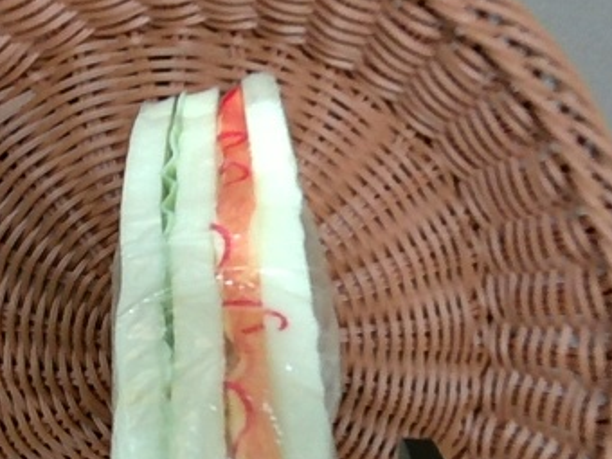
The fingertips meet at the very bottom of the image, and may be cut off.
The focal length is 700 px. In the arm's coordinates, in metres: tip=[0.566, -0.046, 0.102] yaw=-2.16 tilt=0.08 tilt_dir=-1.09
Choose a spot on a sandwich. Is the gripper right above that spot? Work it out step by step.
Sandwich: at (218, 360)
Going straight down, the gripper lands at: (197, 448)
Offset right in the picture ≈ 0.004 m
Offset up in the picture ≈ 0.022 m
Picture right, in the arm's axes = (cos(yaw), sin(yaw)) = (cos(-2.16), sin(-2.16)) = (-0.556, -0.831)
Picture up, in the arm's axes = (-sin(yaw), cos(yaw)) = (0.831, -0.556)
Move = offset right × picture right + offset up × picture up = 0.004 × (-0.556, -0.831) + 0.022 × (0.831, -0.556) = (0.016, -0.016) m
New position = tip + move = (0.566, -0.046) + (0.016, -0.016) = (0.582, -0.062) m
Distance to move = √(0.016² + (-0.016)²) = 0.023 m
Lined up (within 0.02 m)? 0.023 ≥ 0.02, so no
